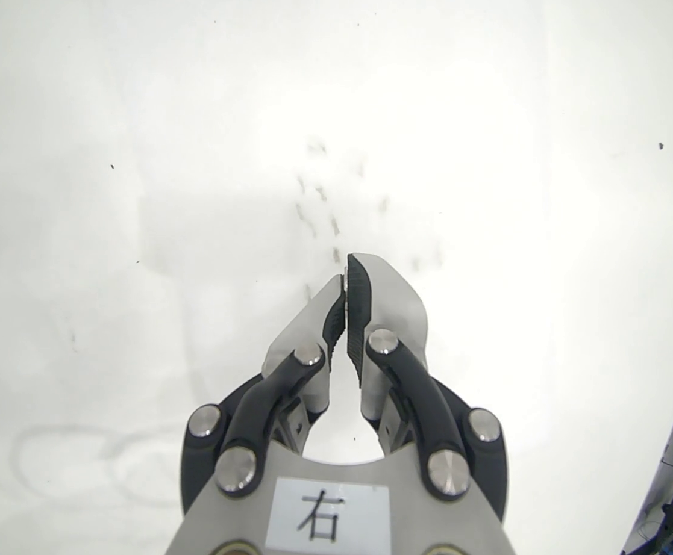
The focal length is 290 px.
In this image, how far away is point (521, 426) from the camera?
0.578ft

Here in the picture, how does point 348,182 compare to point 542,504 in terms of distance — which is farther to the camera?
point 542,504

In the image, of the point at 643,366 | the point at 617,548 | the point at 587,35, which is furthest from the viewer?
the point at 617,548

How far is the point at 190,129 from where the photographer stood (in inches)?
4.57

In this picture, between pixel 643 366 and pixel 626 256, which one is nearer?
pixel 626 256

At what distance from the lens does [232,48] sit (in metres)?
0.112

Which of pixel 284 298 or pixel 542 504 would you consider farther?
pixel 542 504

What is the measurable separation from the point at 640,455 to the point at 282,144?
0.345m

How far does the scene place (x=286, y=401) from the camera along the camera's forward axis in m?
0.077

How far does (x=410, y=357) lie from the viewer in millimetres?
83

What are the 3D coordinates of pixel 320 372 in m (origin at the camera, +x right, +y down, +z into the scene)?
(-0.004, 0.028, 0.087)

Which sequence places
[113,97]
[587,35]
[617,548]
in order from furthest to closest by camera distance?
[617,548]
[587,35]
[113,97]

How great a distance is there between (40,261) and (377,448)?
19.0 centimetres

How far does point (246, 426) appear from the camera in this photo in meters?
0.065

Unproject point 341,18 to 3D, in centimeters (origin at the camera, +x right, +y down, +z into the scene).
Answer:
(0.3, -11.0, 11.6)

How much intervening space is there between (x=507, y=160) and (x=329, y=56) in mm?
97

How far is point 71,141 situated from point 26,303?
76 millimetres

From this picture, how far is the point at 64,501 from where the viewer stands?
0.142m

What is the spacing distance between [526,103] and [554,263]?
0.085 meters

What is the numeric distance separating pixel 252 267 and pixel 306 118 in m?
0.069

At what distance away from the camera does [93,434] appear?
13.7 centimetres

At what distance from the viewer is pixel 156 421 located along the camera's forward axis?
0.458 feet

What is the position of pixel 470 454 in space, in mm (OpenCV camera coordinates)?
(30, 40, 64)
